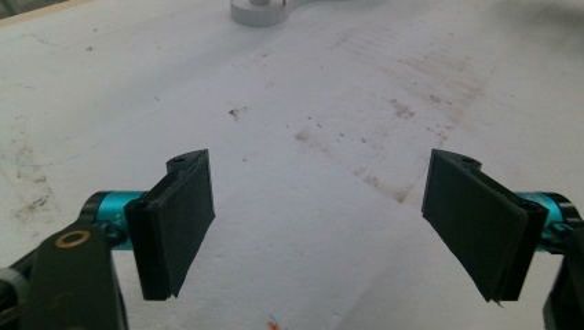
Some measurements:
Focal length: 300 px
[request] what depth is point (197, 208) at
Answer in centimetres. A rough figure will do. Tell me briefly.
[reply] Point (197, 208) has a depth from the camera of 9 centimetres.
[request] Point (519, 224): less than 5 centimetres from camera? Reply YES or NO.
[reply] NO
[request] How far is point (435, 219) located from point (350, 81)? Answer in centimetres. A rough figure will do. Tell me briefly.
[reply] In the real scene, point (435, 219) and point (350, 81) are separated by 16 centimetres, point to point.
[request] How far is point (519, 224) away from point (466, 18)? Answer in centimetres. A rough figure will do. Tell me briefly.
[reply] Point (519, 224) and point (466, 18) sit about 34 centimetres from each other.
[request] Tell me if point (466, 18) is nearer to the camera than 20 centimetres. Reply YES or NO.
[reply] NO
